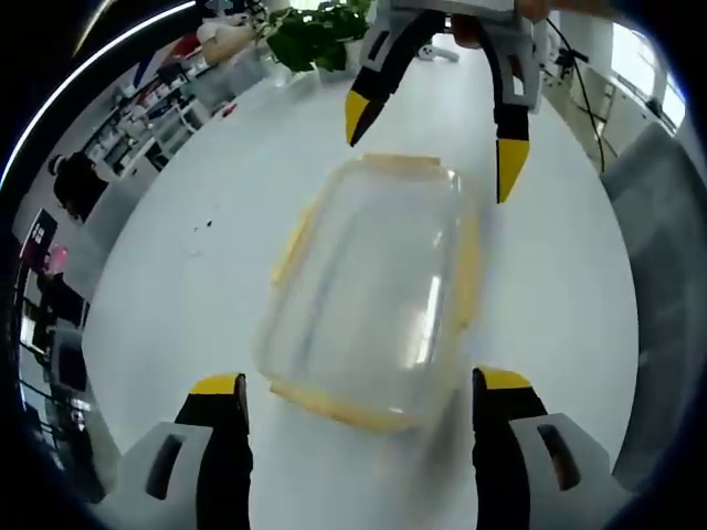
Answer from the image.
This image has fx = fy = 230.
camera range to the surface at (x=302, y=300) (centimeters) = 20.9
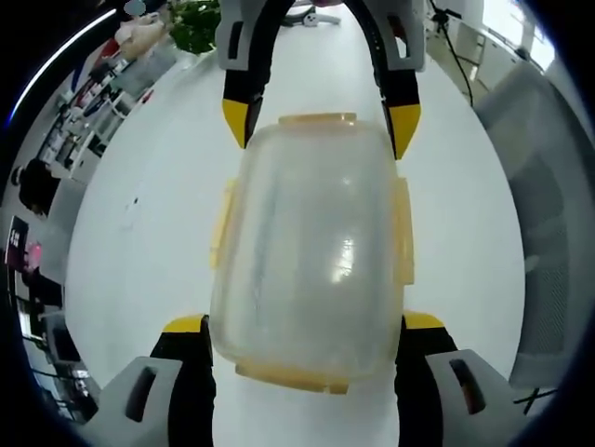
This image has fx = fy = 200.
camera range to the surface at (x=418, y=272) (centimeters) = 15.0
